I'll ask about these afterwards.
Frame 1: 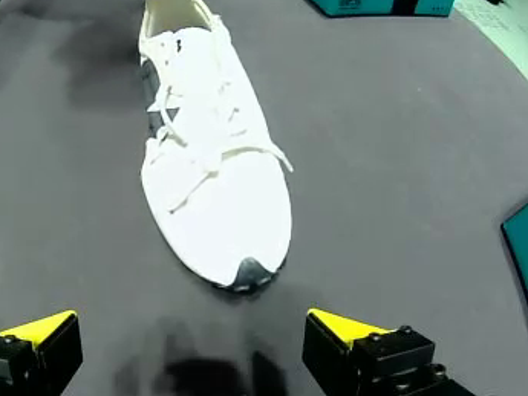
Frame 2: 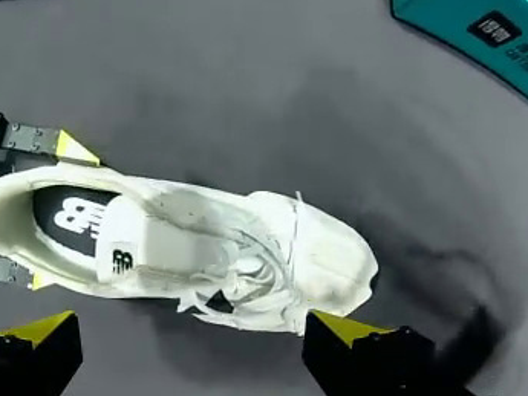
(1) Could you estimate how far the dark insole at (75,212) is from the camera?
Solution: 8.1 inches.
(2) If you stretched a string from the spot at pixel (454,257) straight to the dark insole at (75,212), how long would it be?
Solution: 14.9 inches.
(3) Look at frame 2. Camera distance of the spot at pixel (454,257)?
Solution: 12.5 inches.
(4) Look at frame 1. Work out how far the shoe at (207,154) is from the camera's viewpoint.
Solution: 8.3 inches.
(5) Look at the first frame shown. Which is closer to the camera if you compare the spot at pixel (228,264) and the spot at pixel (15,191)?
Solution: The spot at pixel (228,264).
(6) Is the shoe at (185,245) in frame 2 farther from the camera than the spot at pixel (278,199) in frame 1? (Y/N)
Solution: N.
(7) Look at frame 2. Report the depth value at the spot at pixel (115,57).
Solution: 9.9 inches.
